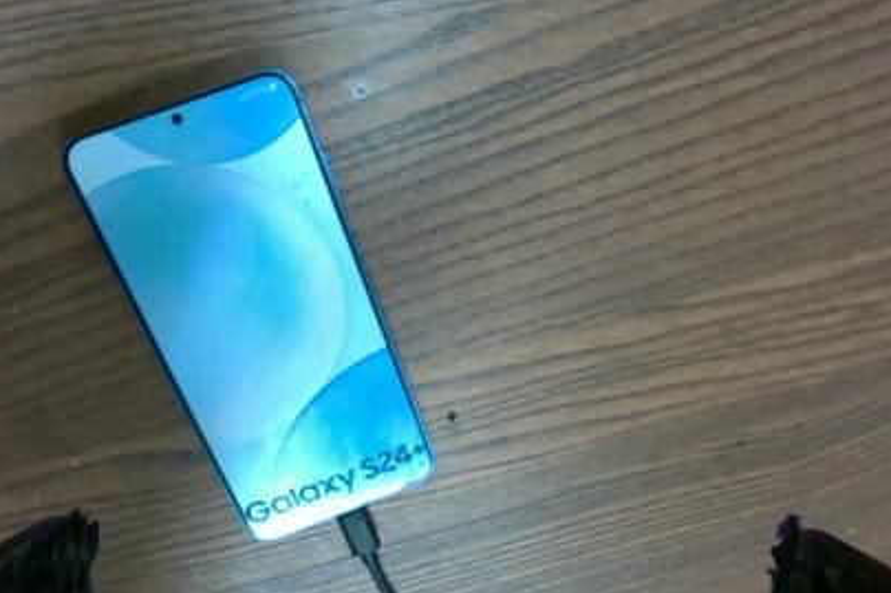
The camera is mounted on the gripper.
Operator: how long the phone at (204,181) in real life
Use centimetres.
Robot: I'd put the phone at (204,181) at 15.6 cm.
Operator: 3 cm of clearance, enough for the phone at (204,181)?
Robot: No.
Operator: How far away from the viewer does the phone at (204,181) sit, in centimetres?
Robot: About 22.5 cm from the camera.
